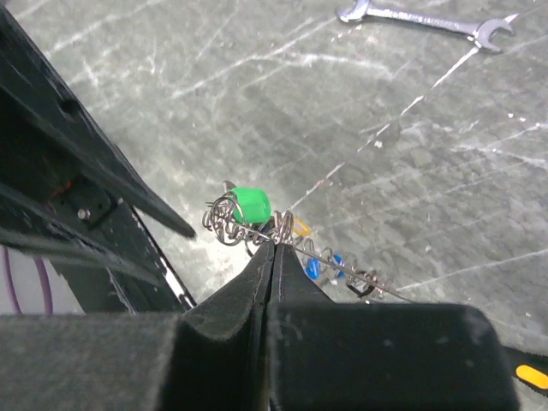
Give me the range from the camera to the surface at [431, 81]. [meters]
0.355 m
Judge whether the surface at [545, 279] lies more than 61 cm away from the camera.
no
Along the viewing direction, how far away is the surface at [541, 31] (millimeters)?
329 mm
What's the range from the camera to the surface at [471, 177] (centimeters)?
33.5 cm
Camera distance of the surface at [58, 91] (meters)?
0.151 m
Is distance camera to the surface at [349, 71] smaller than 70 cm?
yes
